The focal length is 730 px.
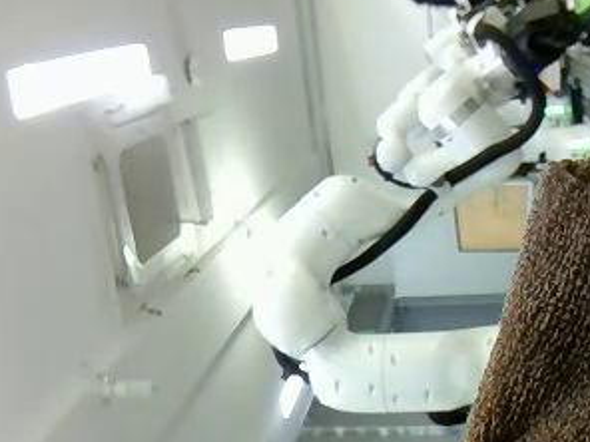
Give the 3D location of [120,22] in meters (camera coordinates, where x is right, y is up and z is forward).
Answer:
(-0.767, 0.883, 3.079)

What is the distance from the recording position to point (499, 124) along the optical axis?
3.370ft

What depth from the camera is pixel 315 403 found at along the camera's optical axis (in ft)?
17.07

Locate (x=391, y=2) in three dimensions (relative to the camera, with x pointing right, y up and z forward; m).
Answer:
(0.788, 1.885, 6.028)

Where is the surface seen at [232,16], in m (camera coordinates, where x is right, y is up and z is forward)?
(-0.401, 1.278, 4.424)

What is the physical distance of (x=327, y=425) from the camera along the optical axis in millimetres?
5014

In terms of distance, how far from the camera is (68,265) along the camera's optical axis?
2.56 meters

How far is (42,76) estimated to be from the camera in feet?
8.22

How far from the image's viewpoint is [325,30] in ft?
20.17

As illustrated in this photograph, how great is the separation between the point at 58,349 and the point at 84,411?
0.28m

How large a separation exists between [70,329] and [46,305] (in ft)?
0.57

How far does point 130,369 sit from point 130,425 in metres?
0.23

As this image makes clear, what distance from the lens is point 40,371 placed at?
2332mm

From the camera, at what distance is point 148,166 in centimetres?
321.0

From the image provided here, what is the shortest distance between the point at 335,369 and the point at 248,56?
3.92 metres

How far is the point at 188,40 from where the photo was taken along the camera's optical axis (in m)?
3.75
